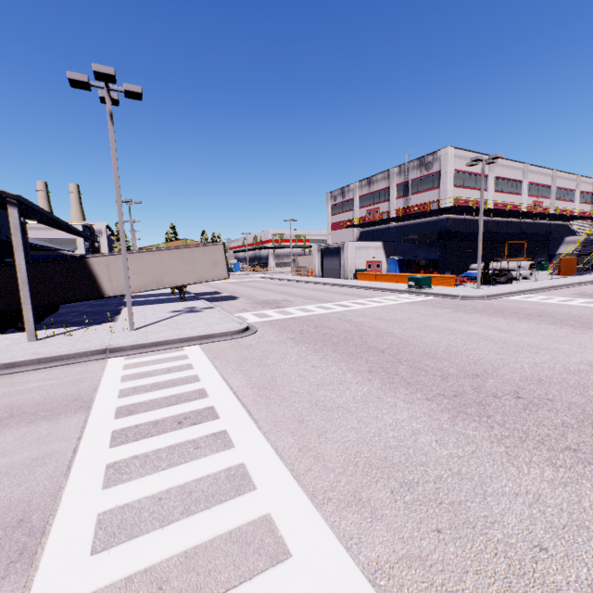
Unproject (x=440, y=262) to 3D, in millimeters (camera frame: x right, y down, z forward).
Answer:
(17236, -4046, 35469)

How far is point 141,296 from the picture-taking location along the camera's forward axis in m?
27.1

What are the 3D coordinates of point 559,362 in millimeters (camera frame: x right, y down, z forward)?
(7254, 1829, 8188)

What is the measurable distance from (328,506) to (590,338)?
11.9 m

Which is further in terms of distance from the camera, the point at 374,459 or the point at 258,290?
the point at 258,290

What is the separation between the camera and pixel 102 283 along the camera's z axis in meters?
19.1

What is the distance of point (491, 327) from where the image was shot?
486 inches

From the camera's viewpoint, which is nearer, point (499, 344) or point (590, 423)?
point (590, 423)

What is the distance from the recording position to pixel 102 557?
3.14 metres

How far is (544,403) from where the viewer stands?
6016 millimetres

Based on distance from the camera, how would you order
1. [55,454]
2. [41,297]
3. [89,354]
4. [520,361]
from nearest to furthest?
[55,454] < [520,361] < [89,354] < [41,297]

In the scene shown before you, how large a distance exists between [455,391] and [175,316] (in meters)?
13.7

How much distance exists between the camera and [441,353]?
9.29 meters

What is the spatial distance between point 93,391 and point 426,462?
24.7 feet

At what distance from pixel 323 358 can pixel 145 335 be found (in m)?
7.34

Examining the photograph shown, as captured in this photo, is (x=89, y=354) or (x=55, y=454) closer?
(x=55, y=454)

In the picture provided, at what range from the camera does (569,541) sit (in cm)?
314

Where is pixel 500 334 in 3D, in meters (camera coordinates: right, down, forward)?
(7.78, 1.43, 11.30)

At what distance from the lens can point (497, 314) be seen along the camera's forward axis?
49.0 ft

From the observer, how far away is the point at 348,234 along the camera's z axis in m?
50.8

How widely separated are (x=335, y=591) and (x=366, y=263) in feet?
128

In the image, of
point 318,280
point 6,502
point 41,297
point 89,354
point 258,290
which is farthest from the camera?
point 318,280

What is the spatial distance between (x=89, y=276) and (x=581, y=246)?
5526cm
